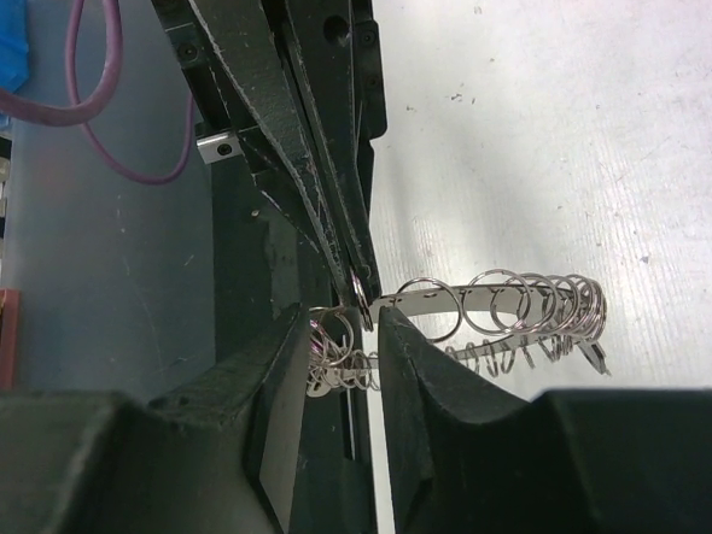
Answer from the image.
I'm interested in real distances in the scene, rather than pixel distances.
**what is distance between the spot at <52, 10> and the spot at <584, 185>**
It comes to 0.768 meters.

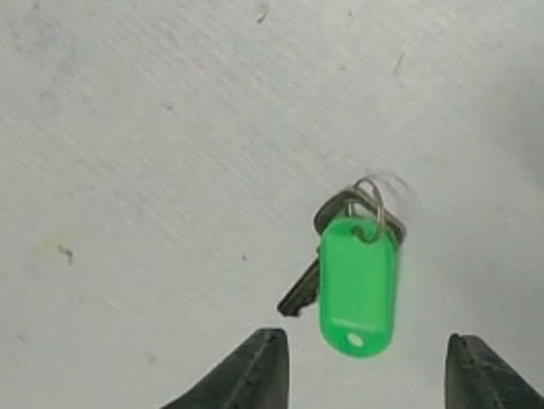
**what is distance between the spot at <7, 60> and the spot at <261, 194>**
It comes to 0.090 meters.

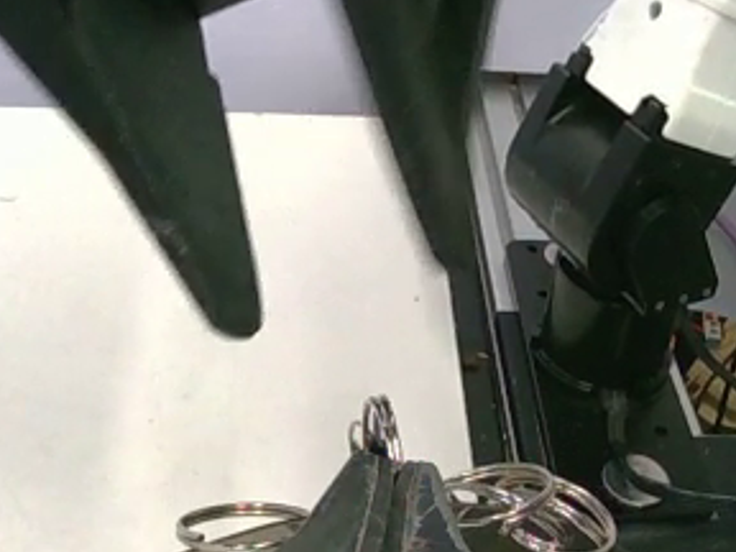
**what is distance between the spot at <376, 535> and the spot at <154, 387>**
It comes to 0.386 meters.

